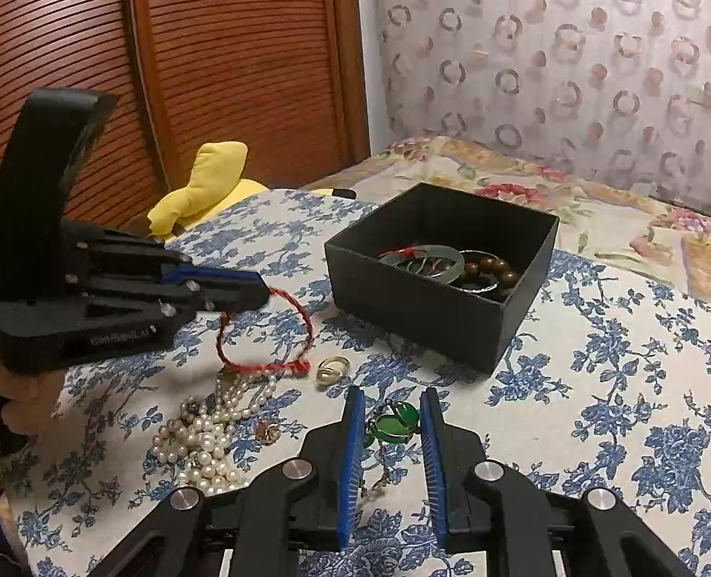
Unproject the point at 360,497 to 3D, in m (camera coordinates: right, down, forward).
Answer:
(0.001, 0.102, 0.160)

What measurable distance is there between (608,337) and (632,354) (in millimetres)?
22

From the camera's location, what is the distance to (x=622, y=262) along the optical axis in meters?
0.73

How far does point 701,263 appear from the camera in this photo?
671 millimetres

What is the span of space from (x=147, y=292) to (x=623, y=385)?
10.68 inches

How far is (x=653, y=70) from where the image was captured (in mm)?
1102

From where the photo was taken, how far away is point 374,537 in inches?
5.60

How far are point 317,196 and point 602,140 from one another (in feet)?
5.87

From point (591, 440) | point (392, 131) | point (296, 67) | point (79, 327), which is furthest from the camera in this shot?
point (392, 131)

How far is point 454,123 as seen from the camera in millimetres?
1952

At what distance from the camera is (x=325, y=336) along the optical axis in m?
0.26

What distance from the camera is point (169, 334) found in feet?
0.47

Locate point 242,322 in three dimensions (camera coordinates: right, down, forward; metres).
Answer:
(-0.088, 0.026, 0.279)

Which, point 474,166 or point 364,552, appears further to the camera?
point 474,166

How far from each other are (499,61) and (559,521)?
6.909ft

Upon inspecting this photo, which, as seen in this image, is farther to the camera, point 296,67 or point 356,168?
point 356,168

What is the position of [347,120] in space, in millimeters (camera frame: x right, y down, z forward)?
(-43, -648, 1324)

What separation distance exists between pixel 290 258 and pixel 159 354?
150 millimetres

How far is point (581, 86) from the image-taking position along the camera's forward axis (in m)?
1.40

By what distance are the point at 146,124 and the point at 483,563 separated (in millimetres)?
990

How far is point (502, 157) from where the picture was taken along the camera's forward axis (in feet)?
4.05

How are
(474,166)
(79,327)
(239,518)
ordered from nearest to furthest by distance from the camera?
1. (239,518)
2. (79,327)
3. (474,166)

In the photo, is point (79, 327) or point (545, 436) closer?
point (79, 327)
